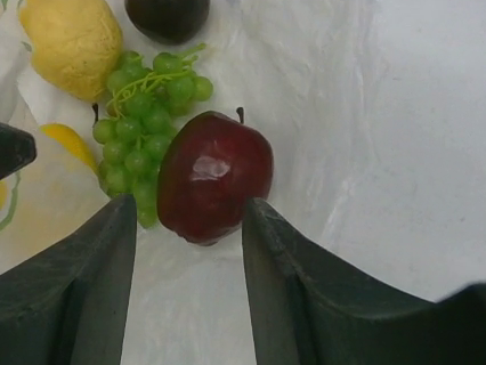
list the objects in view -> Dark red apple, bunch of green grapes, lumpy yellow fruit, other partly visible yellow items, dark round fruit, crinkled white plastic and black gripper fingers.
Along the approach axis only, how far from the fingertips to the dark red apple at (216,172) (m)? -> 0.099 meters
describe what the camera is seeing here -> Two black gripper fingers are pointed at a dark red apple lying next to green grapes and other fruit on crinkled, translucent white plastic.
How far is the dark red apple at (216,172) laterally from where the fingertips are (m)? -> 0.015 meters to the right
Question for the scene: gripper goes 0.09 meters ahead in its facing direction — is the yellow lemon at (72,39) still beyond it? True or false? -> true
